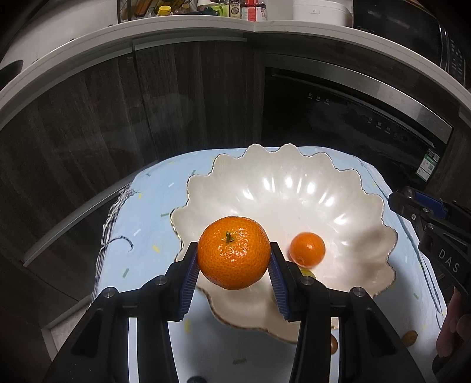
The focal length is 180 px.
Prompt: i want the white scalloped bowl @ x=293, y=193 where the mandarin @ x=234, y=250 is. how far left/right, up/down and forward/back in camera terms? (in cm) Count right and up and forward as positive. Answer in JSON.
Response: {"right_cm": -10.1, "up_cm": -3.8, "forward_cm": -19.7}

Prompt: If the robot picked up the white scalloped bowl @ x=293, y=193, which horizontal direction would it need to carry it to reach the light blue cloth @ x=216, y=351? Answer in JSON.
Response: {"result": "left"}

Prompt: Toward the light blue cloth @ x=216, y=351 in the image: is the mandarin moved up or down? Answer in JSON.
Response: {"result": "down"}

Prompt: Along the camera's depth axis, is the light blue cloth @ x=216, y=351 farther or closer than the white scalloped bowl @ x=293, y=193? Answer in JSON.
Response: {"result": "closer"}

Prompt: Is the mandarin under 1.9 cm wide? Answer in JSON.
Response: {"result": false}

